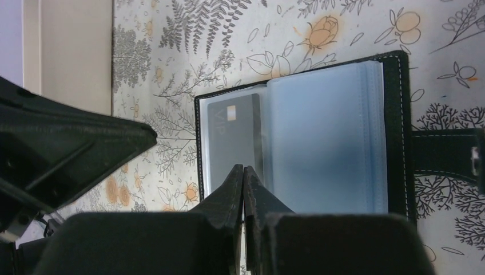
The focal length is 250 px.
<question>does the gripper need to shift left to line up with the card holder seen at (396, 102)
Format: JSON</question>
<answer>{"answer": false}</answer>
